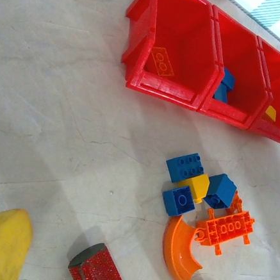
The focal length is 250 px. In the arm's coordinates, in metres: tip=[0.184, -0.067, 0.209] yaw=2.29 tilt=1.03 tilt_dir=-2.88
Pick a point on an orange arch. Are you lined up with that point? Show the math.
Orange arch: at (181, 254)
Spot straight below the gripper: (35, 233)
Error right in the picture: about 0.168 m
Error up in the picture: about -0.024 m
Picture right, in the arm's axes = (cos(yaw), sin(yaw)) = (cos(2.29), sin(2.29)) = (-0.659, 0.752)
Picture up, in the arm's axes = (-sin(yaw), cos(yaw)) = (-0.752, -0.659)
Move = error right * picture right + error up * picture up = 0.168 * (-0.659, 0.752) + (-0.024) * (-0.752, -0.659) = (-0.093, 0.142) m
Target = tip + move = (0.184, -0.067) + (-0.093, 0.142) = (0.091, 0.075) m
Distance to move = sqrt((-0.093)^2 + 0.142^2) = 0.170 m
Lined up (within 0.02 m)? 0.170 >= 0.02, so no
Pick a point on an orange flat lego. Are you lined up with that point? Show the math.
Orange flat lego: at (164, 61)
Spot straight below the gripper: (35, 233)
Error right in the picture: about 0.140 m
Error up in the picture: about 0.246 m
Picture right, in the arm's axes = (cos(yaw), sin(yaw)) = (cos(2.29), sin(2.29)) = (-0.659, 0.752)
Picture up, in the arm's axes = (-sin(yaw), cos(yaw)) = (-0.752, -0.659)
Move = error right * picture right + error up * picture up = 0.140 * (-0.659, 0.752) + 0.246 * (-0.752, -0.659) = (-0.277, -0.057) m
Target = tip + move = (0.184, -0.067) + (-0.277, -0.057) = (-0.093, -0.124) m
Distance to move = sqrt((-0.277)^2 + (-0.057)^2) = 0.283 m
Lined up (within 0.02 m)? 0.283 >= 0.02, so no
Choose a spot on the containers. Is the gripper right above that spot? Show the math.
Containers: at (177, 30)
Spot straight below the gripper: (35, 233)
Error right in the picture: about 0.175 m
Error up in the picture: about 0.333 m
Picture right, in the arm's axes = (cos(yaw), sin(yaw)) = (cos(2.29), sin(2.29)) = (-0.659, 0.752)
Picture up, in the arm's axes = (-sin(yaw), cos(yaw)) = (-0.752, -0.659)
Move = error right * picture right + error up * picture up = 0.175 * (-0.659, 0.752) + 0.333 * (-0.752, -0.659) = (-0.366, -0.088) m
Target = tip + move = (0.184, -0.067) + (-0.366, -0.088) = (-0.182, -0.155) m
Distance to move = sqrt((-0.366)^2 + (-0.088)^2) = 0.376 m
Lined up (within 0.02 m)? 0.376 >= 0.02, so no
